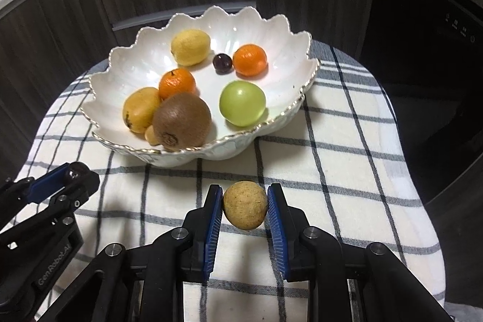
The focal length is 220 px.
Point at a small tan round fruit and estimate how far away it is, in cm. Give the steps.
Position in the image: (245, 204)
Edge pixels: (245, 180), (245, 230)
Span in the image = 230 - 180 = 50 px
Physical span ≈ 2.6 cm
Depth = focal length * physical span / span in the image = 220 * 2.6 / 50 = 11.4 cm
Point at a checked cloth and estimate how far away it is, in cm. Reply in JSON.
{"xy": [342, 173], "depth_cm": 20.7}
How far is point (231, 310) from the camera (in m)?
0.136
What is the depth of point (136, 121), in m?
0.221
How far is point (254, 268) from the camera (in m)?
0.159
